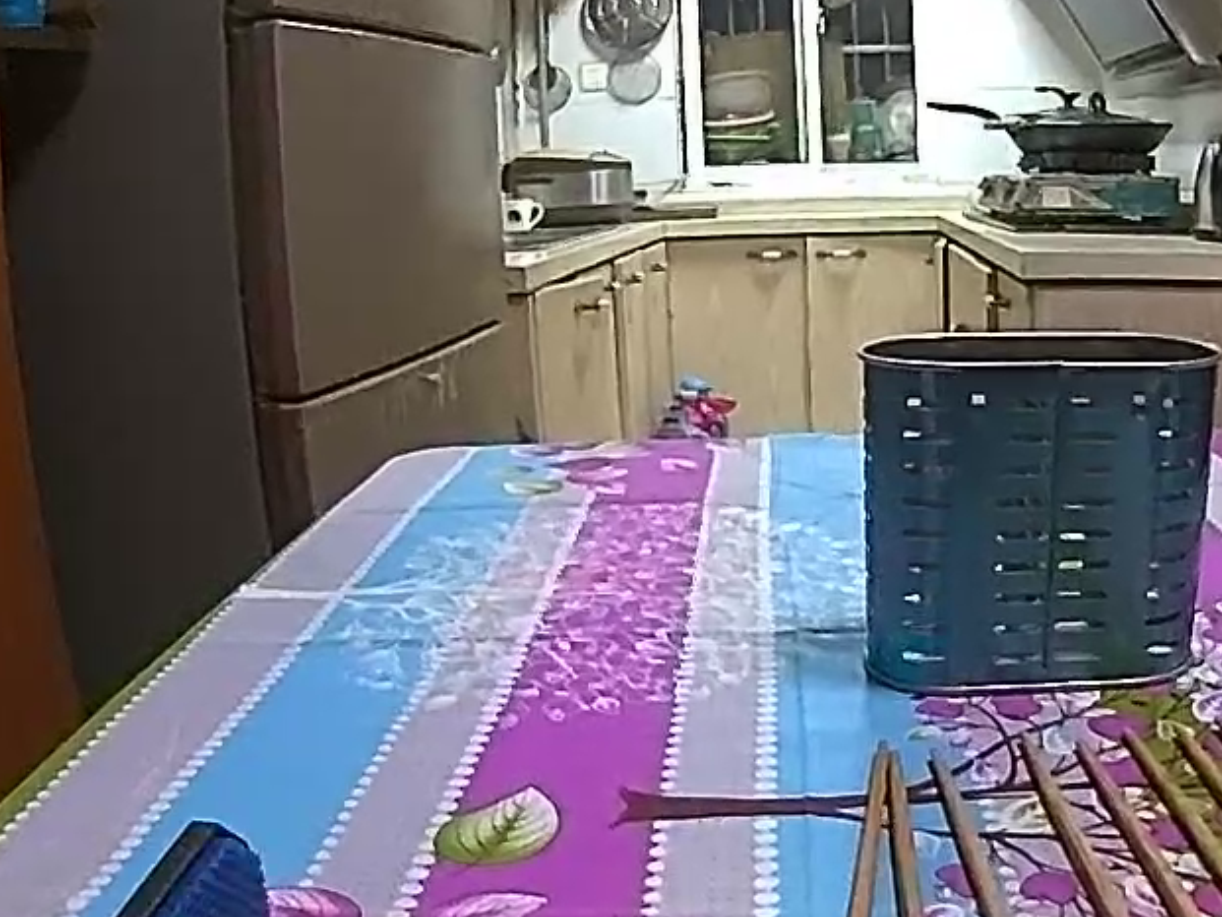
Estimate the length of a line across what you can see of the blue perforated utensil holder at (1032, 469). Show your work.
Actual size: about 14.1 cm
Edges: (866, 513), (1205, 509)
Size in the image = sqrt((1205 - 866)^2 + (513 - 509)^2) = 339 px
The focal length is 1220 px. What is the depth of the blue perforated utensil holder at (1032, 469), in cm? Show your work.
Distance from the camera = focal length * actual size / size in the image = 1220 * 14.1 / 339 = 50.7 cm
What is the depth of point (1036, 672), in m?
0.492
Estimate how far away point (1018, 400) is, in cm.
45.9
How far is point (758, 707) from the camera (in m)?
0.488
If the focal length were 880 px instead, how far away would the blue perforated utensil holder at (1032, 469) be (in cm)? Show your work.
Distance from the camera = focal length * actual size / size in the image = 880 * 14.1 / 339 = 36.6 cm
